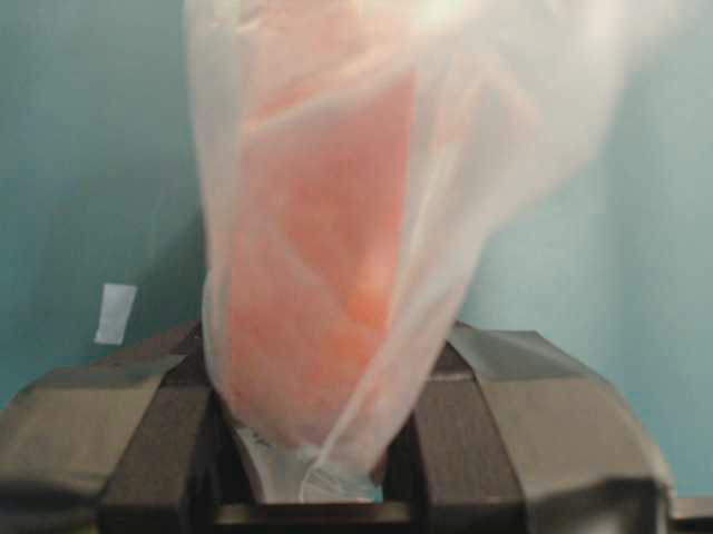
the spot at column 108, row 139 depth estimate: 214 millimeters
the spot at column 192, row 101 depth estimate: 225 millimeters
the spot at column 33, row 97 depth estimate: 219 millimeters
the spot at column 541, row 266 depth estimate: 206 millimeters
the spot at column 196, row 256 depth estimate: 198 millimeters
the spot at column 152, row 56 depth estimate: 231 millimeters
